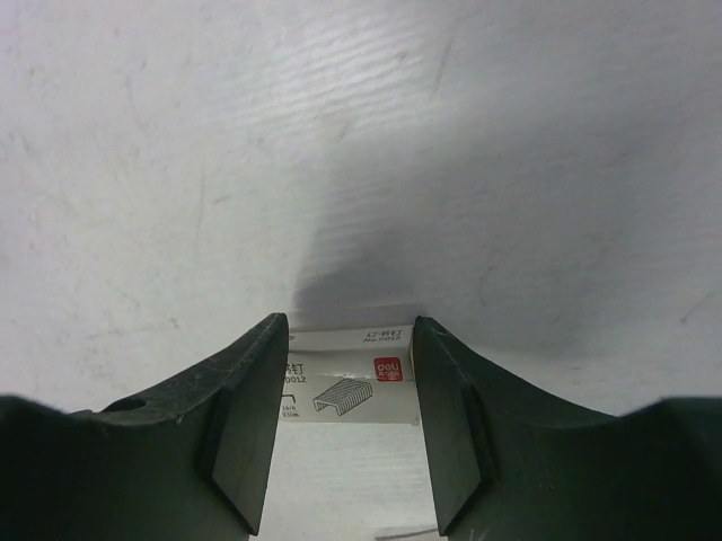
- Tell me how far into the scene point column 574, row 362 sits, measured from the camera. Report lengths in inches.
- About 5.6 inches
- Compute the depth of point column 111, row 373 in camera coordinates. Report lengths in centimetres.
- About 19.6 centimetres
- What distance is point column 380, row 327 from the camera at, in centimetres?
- About 15.2 centimetres
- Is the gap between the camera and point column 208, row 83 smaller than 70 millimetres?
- Nope
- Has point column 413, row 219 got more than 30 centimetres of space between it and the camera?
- Nope
